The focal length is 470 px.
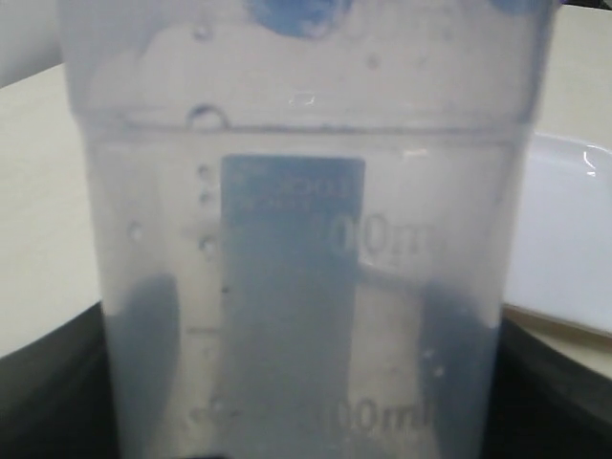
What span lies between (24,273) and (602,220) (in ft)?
1.034

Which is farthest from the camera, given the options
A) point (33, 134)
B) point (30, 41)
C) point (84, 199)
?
point (30, 41)

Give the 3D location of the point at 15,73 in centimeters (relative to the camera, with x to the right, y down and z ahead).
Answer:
(-25.9, -12.2, 42.8)

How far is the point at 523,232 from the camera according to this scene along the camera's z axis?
0.268 m

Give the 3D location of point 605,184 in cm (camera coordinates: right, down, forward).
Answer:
(19.8, -1.6, 31.3)

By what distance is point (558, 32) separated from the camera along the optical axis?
0.624 m

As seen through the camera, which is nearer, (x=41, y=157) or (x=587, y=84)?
(x=41, y=157)

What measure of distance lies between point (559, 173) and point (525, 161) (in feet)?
0.076

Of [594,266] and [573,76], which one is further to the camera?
[573,76]

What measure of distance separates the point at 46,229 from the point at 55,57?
0.289 metres

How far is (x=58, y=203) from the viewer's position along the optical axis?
27.6cm

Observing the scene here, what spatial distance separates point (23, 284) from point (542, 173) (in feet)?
1.034

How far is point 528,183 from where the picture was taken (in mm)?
311

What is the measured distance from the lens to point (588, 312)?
0.221m

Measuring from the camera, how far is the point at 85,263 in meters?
0.236

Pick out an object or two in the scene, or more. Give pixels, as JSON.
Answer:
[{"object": "container", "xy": [306, 239]}]

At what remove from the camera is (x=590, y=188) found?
308 millimetres

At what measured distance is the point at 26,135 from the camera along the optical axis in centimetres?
34.1
